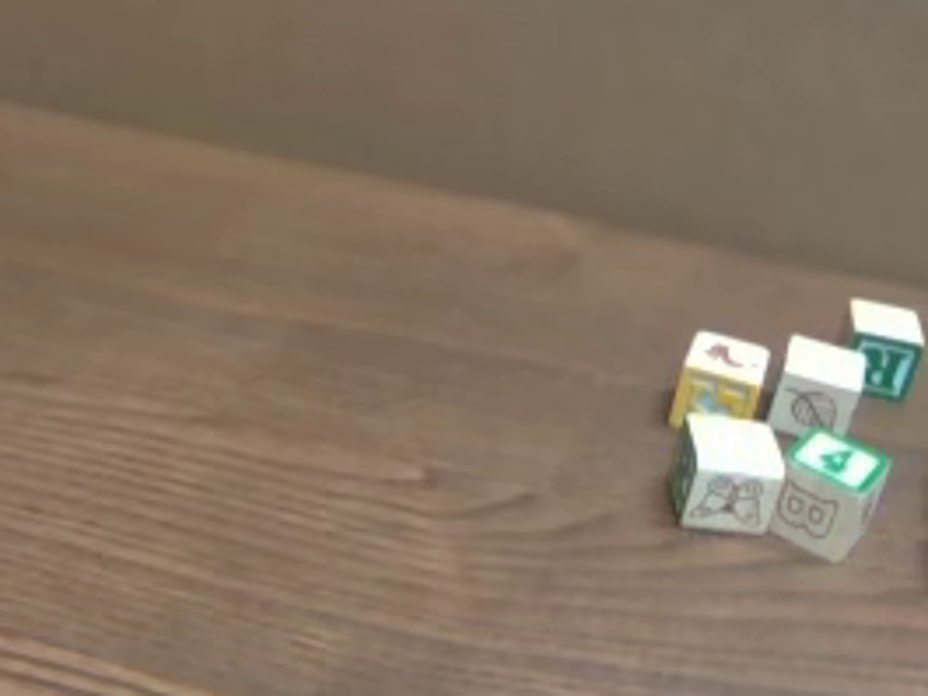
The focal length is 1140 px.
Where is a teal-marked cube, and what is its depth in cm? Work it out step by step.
Position in the image: (884, 334)
Edge pixels: (872, 392), (893, 307)
Apparent size = sqrt((893 - 872)^2 + (392 - 307)^2) = 88 px
Actual size: about 3.8 cm
Distance = focal length * actual size / apparent size = 1140 * 3.8 / 88 = 49.2 cm
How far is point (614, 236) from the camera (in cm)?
61.3
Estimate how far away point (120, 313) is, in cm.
48.0
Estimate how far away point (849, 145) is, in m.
0.59
